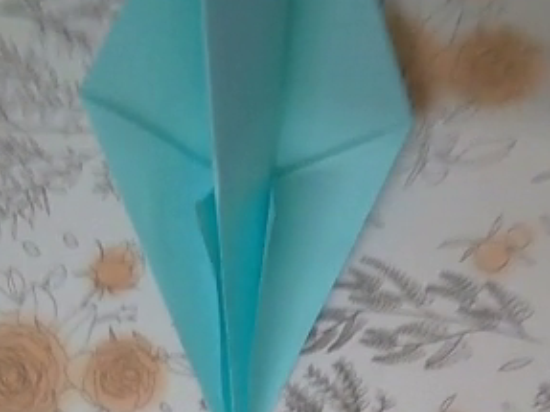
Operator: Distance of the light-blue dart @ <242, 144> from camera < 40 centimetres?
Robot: yes
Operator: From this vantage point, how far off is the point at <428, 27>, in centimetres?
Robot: 27.3 centimetres
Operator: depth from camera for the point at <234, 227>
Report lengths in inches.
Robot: 9.8 inches
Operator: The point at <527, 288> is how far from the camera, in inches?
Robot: 9.8 inches
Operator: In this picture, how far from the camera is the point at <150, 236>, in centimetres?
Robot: 26.1 centimetres
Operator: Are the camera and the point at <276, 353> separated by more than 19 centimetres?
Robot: yes
